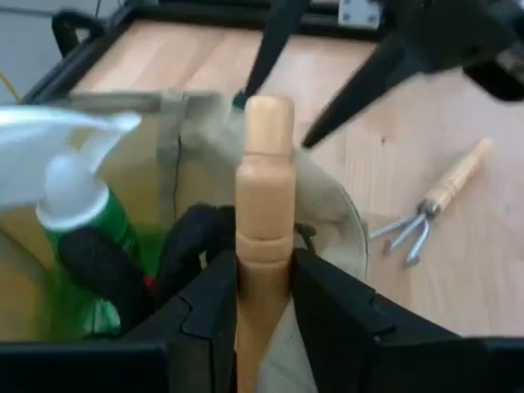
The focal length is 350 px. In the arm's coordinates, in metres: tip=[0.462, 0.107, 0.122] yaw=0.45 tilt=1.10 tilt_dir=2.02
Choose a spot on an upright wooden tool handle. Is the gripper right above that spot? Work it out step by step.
Upright wooden tool handle: pixel (264, 197)
Spot straight below the gripper: (260, 261)
Gap right in the image ≈ 0.000 m
Gap up in the image ≈ 0.004 m
Image right, in the arm's axes = (cos(yaw), sin(yaw)) = (cos(0.45), sin(0.45)) = (0.900, 0.435)
Image up, in the arm's axes = (-sin(yaw), cos(yaw)) = (-0.435, 0.900)
Move = gap right * image right + gap up * image up = 0.000 * (0.900, 0.435) + 0.004 * (-0.435, 0.900) = (-0.002, 0.004) m
Goal = tip + move = (0.462, 0.107) + (-0.002, 0.004) = (0.460, 0.111) m
Length of the move = sqrt((-0.002)^2 + 0.004^2) = 0.004 m
Lined up (within 0.02 m)? 0.004 < 0.02, so yes
